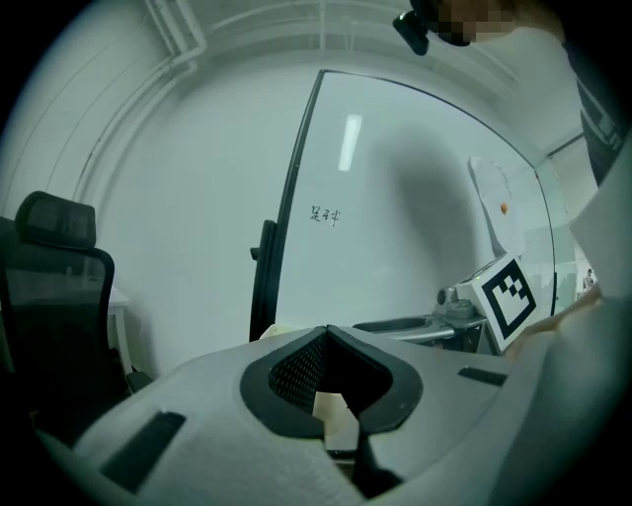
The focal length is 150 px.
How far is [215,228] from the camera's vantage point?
0.583 meters

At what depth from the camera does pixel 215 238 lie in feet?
1.893

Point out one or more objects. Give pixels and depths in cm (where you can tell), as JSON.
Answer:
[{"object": "chair", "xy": [50, 287]}, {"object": "whiteboard", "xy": [415, 197], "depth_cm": 24.9}]

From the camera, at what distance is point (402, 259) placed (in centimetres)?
23.6

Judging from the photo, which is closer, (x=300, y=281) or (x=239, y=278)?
(x=300, y=281)

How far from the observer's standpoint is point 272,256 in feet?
0.767

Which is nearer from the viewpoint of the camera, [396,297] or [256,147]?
[396,297]

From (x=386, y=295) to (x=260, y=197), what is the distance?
0.603 m

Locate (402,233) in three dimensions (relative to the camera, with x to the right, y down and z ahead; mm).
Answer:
(144, -34, 241)

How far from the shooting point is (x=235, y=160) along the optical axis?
62.2 cm

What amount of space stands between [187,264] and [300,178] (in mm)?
699

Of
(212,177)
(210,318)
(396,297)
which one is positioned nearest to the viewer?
(396,297)

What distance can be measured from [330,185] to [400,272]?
194mm

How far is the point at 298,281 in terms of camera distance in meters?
0.234

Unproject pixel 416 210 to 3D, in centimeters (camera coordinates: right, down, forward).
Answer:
(18.0, -7.9, 24.6)

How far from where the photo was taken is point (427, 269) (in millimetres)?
234

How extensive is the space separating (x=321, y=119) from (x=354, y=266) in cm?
33.0

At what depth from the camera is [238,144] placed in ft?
2.083
